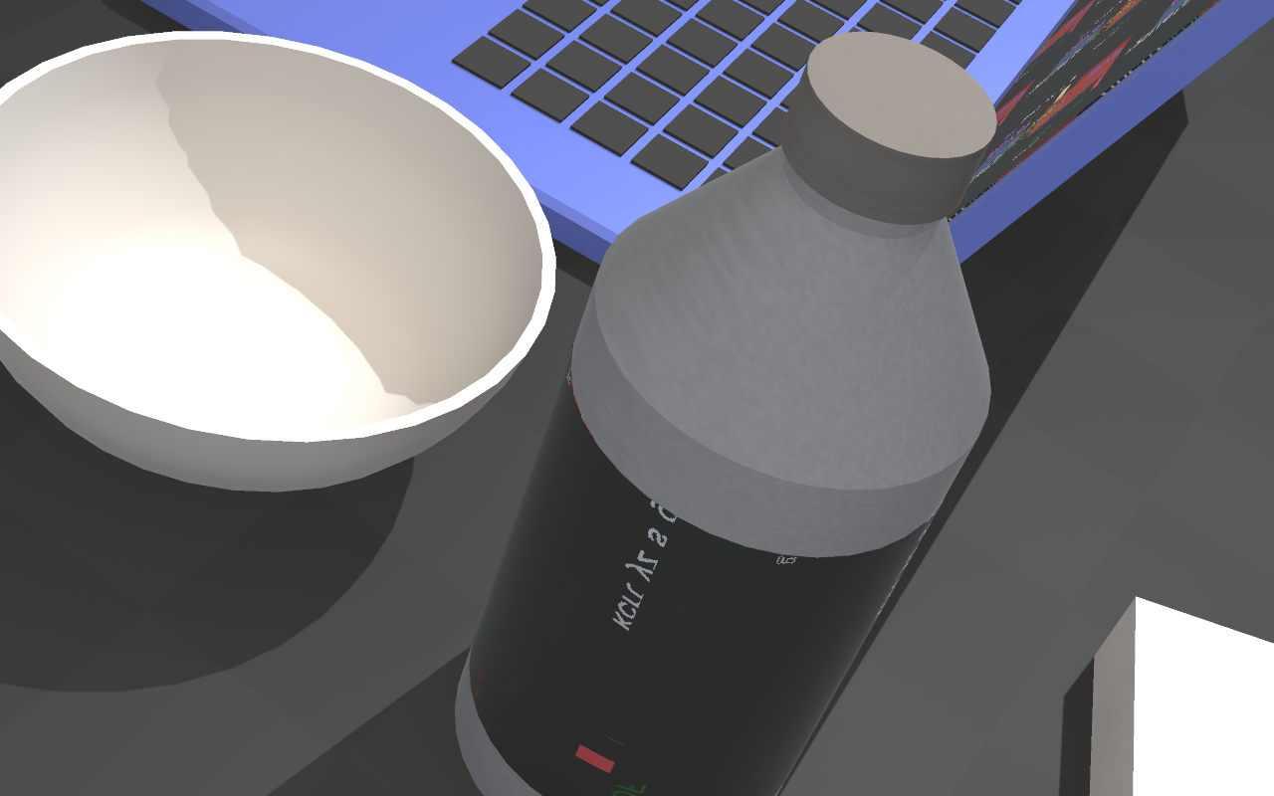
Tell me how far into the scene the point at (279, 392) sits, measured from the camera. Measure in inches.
17.5 in.

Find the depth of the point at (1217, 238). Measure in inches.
23.4 in.

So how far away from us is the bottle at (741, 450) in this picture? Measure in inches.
12.0 in.

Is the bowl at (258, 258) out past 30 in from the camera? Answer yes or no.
No.

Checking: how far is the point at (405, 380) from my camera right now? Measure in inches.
17.8 in.

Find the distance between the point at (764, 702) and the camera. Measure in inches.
13.7 in.

